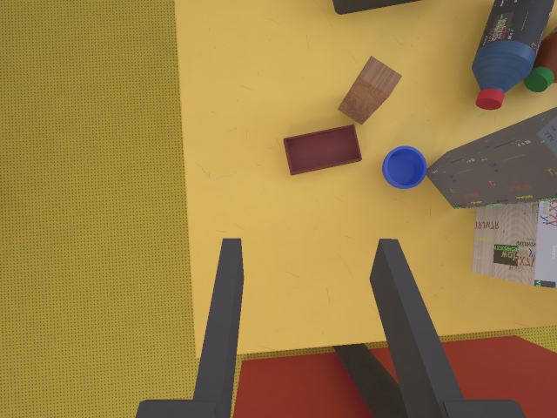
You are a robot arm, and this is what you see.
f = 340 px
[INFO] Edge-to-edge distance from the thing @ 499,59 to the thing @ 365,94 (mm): 128
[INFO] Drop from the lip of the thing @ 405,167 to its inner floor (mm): 19
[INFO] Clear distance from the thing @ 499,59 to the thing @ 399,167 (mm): 99
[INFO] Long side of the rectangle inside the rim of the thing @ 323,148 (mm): 91
